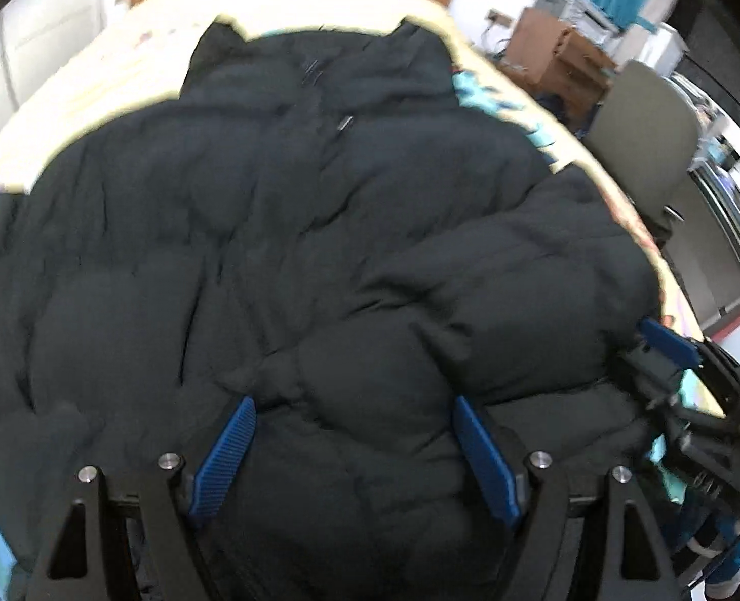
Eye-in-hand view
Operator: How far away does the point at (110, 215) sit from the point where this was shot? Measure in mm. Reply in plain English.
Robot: In camera coordinates, the point at (110, 215) has a depth of 120 mm.
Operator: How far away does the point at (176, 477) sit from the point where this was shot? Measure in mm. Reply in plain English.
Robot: In camera coordinates, the point at (176, 477) has a depth of 62 mm.
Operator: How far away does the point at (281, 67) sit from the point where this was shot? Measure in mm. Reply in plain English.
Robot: In camera coordinates, the point at (281, 67) has a depth of 189 mm.
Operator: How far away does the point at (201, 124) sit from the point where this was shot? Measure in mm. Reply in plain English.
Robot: In camera coordinates, the point at (201, 124) has a depth of 149 mm.
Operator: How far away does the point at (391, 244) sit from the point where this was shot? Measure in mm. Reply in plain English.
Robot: In camera coordinates, the point at (391, 244) has a depth of 146 mm.
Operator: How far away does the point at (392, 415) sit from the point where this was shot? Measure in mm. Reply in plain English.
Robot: In camera coordinates, the point at (392, 415) has a depth of 108 mm.
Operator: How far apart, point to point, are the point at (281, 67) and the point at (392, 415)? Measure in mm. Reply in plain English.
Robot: From the point at (281, 67) to the point at (392, 415) it is 253 mm.
